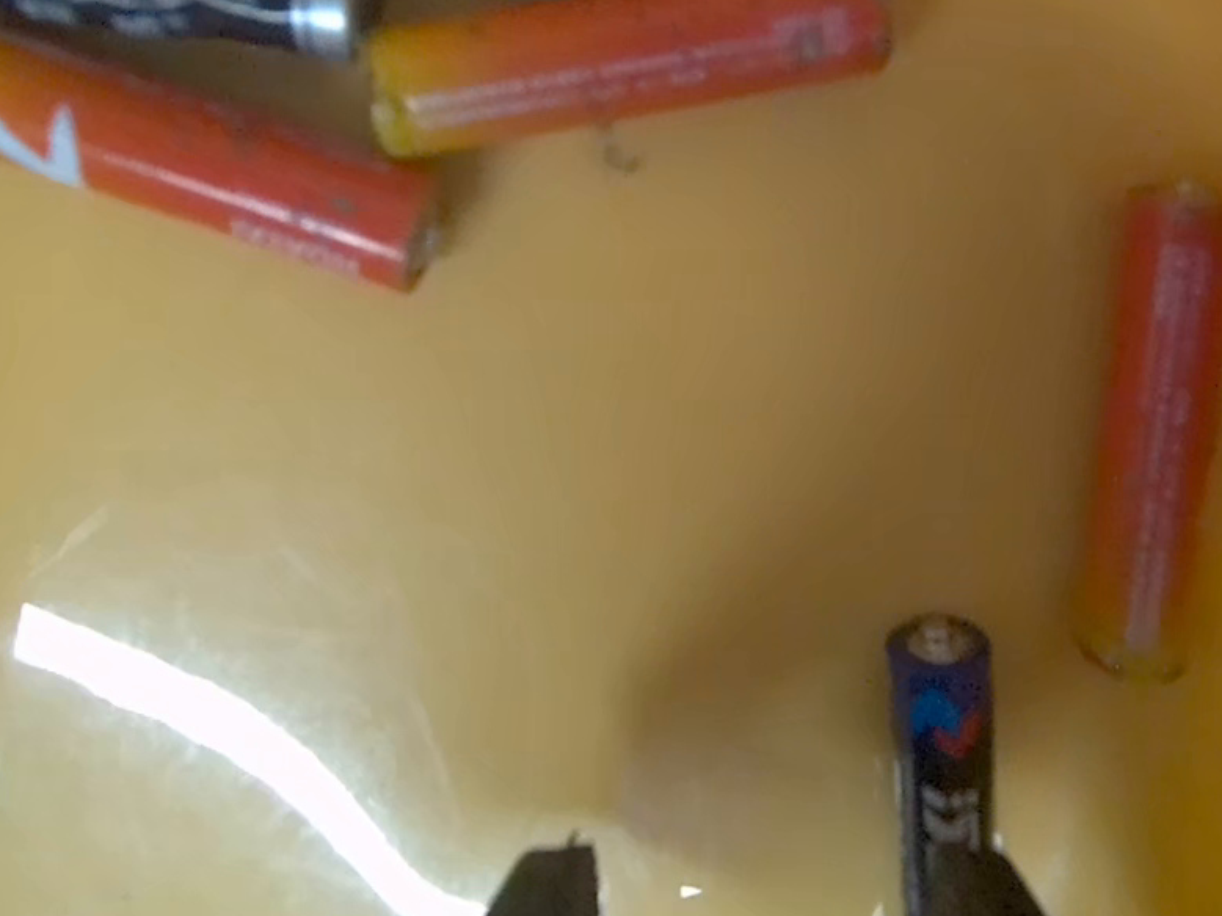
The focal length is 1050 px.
<question>Not the length, the width: how wide is the orange battery located at (1185, 229)?</question>
<answer>0.4 inches.</answer>
<question>How much does the orange battery located at (1185, 229) measure along its longest side?
[A] 1.0 inches
[B] 1.8 inches</question>
<answer>B</answer>
<question>camera to the orange battery located at (1185, 229) distance pls
[A] 6.2 inches
[B] 3.8 inches
[C] 1.4 inches
[D] 2.3 inches</question>
<answer>B</answer>
